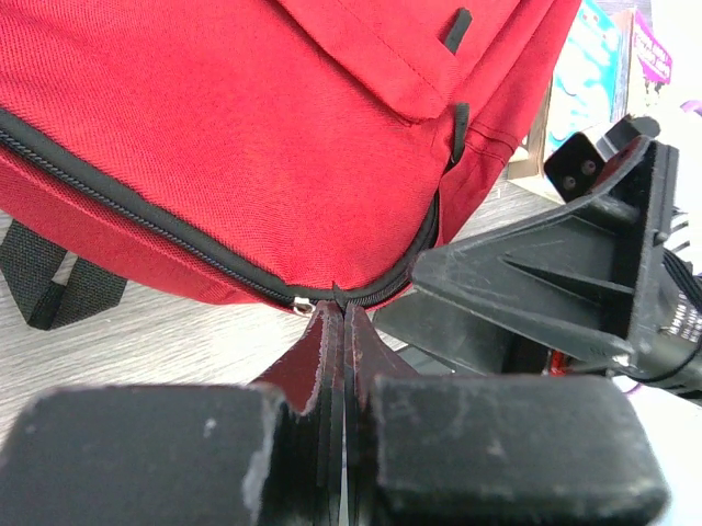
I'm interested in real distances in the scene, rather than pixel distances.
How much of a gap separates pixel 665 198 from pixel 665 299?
4.7cm

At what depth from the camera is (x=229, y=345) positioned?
0.253 m

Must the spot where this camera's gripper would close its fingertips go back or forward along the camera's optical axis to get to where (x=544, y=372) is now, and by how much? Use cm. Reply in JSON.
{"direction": "forward", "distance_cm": 5.0}

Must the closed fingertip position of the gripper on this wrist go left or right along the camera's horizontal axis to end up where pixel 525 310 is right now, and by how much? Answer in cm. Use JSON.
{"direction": "right", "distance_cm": 6.8}

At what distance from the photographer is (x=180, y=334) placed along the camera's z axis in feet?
0.781

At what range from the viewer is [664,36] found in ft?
1.850

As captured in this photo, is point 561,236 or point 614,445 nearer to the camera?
point 614,445

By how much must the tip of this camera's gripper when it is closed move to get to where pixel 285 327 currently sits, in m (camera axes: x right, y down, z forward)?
(-0.039, 0.021, 0.124)

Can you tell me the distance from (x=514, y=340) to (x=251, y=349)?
152mm

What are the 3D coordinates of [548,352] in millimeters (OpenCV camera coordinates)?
(92, 41, 201)

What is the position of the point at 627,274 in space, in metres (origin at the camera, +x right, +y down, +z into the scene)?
(0.102, 0.003, 0.158)

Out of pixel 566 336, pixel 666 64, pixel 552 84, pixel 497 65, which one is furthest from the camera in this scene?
pixel 666 64

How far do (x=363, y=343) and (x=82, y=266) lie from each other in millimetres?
173

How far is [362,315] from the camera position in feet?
0.441

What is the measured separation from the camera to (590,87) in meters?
0.421

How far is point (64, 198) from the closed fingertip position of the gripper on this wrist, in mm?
111

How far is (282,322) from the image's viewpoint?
0.893ft

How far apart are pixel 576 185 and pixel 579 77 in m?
0.222

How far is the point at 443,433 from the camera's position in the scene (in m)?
0.032

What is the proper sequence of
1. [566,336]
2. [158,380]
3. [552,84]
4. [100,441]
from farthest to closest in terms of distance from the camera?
[552,84], [158,380], [566,336], [100,441]

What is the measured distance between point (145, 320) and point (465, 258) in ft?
0.556

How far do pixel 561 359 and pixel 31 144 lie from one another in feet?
0.757

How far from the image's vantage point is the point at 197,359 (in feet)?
0.799

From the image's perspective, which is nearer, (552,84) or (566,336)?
(566,336)

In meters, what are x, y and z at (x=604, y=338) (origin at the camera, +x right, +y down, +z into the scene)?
(0.085, 0.024, 0.143)

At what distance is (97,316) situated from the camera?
21.5cm

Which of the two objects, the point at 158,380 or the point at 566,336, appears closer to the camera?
the point at 566,336
